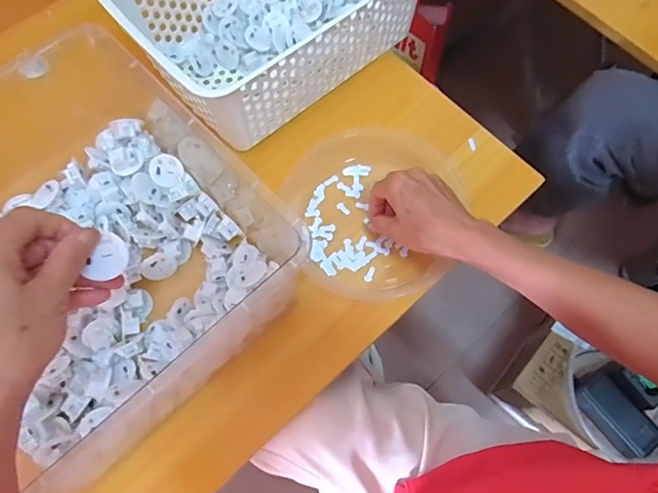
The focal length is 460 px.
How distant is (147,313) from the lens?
46.2cm

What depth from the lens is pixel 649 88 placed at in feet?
1.75

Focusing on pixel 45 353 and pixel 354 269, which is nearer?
pixel 45 353

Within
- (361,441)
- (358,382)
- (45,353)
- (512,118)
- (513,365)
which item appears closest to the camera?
(45,353)

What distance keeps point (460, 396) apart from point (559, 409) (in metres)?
0.23

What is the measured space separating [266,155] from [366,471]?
1.146ft

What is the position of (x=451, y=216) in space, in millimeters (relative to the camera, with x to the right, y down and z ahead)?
(106, -26, 391)

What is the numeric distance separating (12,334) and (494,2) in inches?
37.09

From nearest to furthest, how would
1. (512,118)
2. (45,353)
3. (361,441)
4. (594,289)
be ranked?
(45,353) < (594,289) < (361,441) < (512,118)

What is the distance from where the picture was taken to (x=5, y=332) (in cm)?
24.3

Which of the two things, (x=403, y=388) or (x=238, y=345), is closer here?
(x=238, y=345)

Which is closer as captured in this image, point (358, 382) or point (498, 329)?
point (358, 382)

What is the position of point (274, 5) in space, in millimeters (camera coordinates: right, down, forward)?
(-66, -296, 592)

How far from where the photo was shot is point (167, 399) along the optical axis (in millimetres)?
407

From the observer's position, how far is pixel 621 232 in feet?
3.57

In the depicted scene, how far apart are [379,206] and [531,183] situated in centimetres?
18.4

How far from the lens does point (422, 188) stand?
409 mm

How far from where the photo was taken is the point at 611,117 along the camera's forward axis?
1.751 feet

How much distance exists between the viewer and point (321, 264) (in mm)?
475

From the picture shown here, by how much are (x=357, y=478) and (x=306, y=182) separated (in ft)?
1.01

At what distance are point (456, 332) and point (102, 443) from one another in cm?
69.8

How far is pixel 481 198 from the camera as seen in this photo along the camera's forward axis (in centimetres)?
52.0

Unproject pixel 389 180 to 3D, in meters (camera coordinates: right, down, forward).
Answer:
(0.057, -0.061, 0.426)
